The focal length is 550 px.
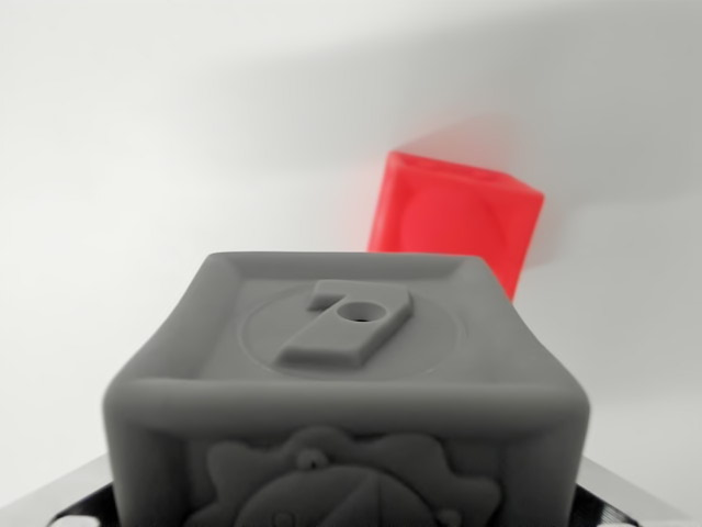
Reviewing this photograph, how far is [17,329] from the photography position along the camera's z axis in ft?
0.886

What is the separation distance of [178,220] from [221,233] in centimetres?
2.0

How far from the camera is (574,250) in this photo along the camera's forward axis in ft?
0.839

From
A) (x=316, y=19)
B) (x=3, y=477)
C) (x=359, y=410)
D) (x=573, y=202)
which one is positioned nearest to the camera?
(x=359, y=410)

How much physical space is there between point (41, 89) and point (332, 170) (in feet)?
0.420

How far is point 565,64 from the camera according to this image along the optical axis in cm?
23.3

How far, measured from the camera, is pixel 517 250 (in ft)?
0.661

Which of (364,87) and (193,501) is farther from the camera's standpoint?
(364,87)

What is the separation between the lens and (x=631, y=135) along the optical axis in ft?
0.790

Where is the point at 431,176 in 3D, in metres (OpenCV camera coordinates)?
(0.025, -0.031, 0.195)

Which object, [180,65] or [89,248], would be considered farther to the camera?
[89,248]

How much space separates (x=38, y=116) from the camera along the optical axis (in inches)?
9.48

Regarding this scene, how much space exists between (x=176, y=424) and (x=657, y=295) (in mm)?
252

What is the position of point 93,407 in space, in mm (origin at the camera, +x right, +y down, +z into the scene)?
(-134, 72, 282)

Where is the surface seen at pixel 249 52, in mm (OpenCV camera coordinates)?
(-46, -89, 232)

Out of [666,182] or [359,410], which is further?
[666,182]

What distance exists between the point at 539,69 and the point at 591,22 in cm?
2.7

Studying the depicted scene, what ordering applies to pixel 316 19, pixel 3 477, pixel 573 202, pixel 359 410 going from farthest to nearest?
pixel 3 477 → pixel 573 202 → pixel 316 19 → pixel 359 410

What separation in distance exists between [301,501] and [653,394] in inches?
10.16

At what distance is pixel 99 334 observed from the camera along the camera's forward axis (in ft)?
0.886

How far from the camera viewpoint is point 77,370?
276 millimetres

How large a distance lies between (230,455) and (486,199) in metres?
0.149

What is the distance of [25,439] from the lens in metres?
0.287
